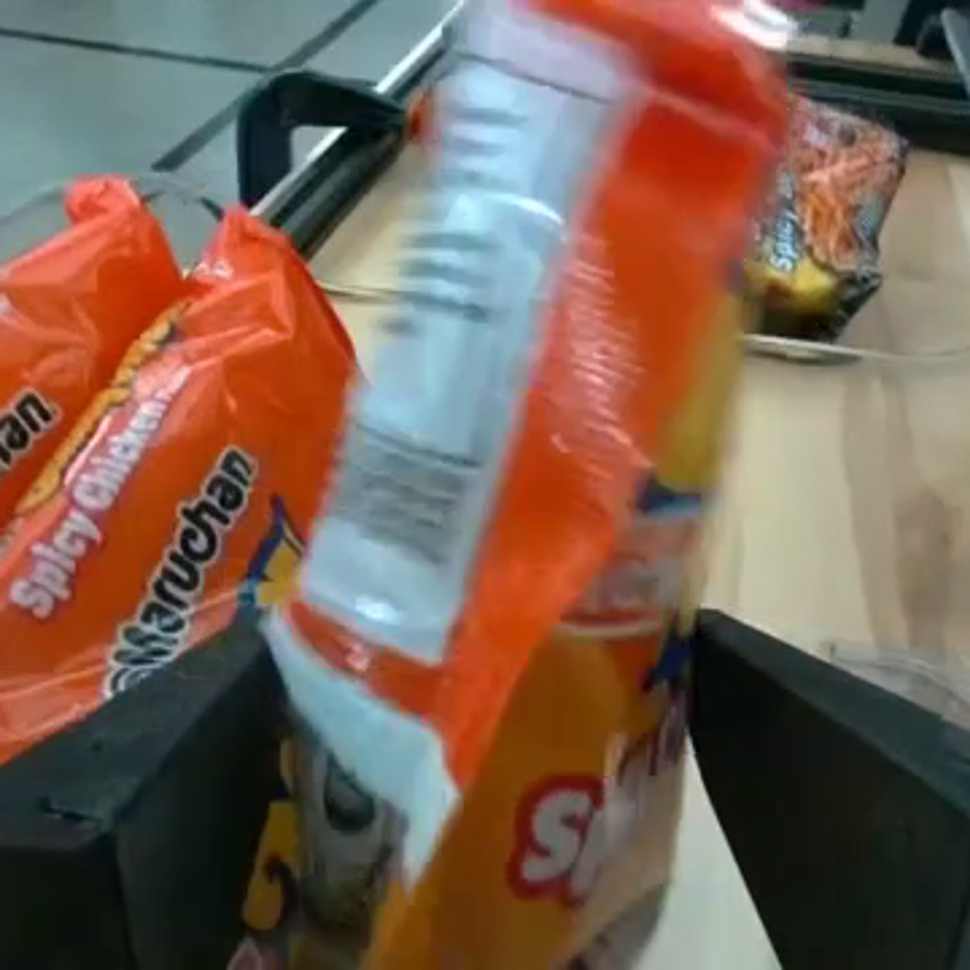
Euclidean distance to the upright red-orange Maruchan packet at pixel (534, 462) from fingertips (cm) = 3.9
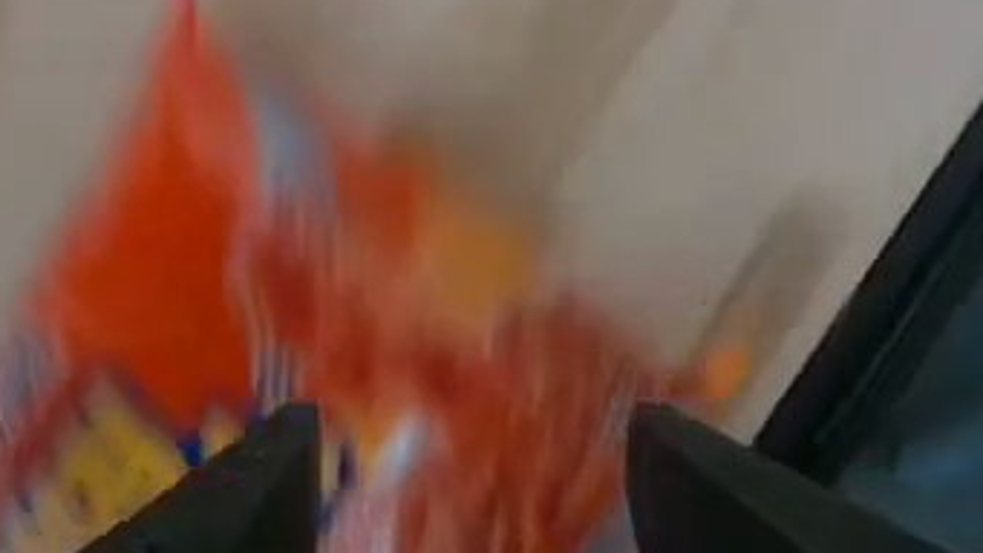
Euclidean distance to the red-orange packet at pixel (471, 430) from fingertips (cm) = 5.0
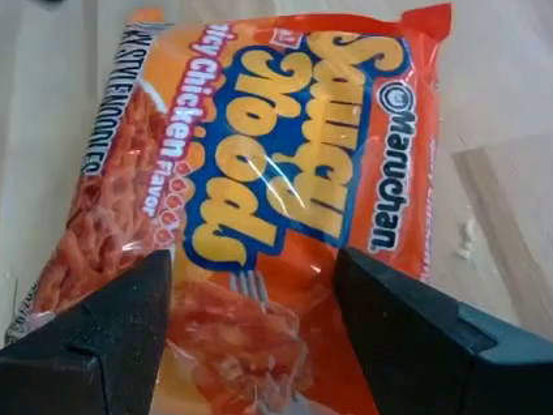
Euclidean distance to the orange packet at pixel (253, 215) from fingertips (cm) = 1.6
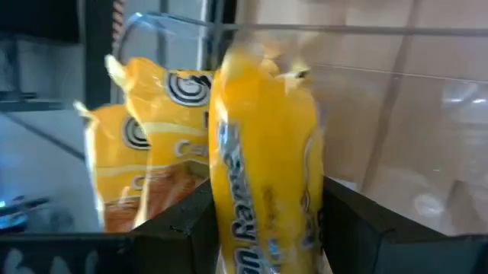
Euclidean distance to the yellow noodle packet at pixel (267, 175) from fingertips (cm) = 3.6
